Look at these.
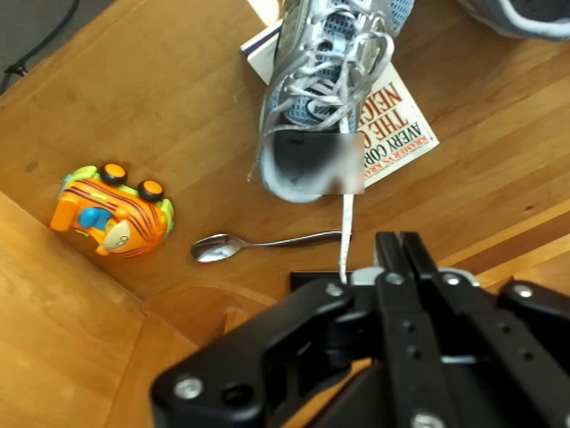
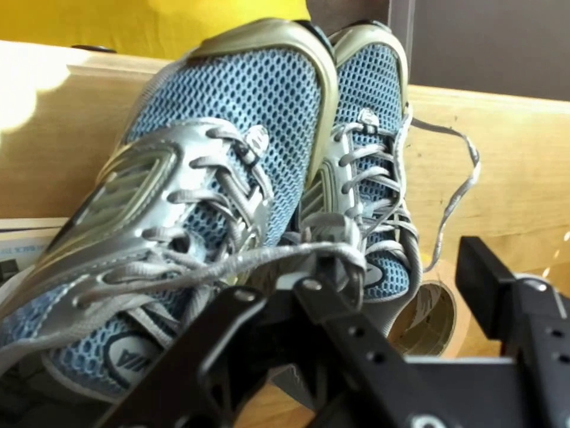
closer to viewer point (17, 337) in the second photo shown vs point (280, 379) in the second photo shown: point (17, 337) in the second photo shown
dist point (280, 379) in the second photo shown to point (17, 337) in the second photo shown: 174 mm
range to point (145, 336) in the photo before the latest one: 609 mm
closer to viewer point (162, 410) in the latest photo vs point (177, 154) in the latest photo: point (162, 410) in the latest photo
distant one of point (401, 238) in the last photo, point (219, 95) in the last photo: point (401, 238) in the last photo
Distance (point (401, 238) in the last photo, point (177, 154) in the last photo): 145 mm
